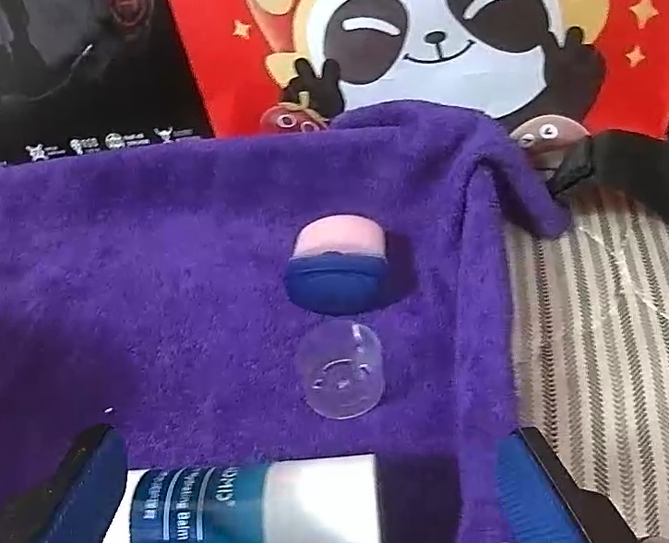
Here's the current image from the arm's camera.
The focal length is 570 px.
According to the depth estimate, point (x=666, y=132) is 22.6 cm from the camera.
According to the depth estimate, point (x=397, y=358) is 18.8 cm from the camera.
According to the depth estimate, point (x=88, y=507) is 8.6 cm from the camera.
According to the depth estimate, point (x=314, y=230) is 21.4 cm from the camera.
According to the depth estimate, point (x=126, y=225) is 26.1 cm from the camera.
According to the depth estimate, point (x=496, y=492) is 11.9 cm from the camera.
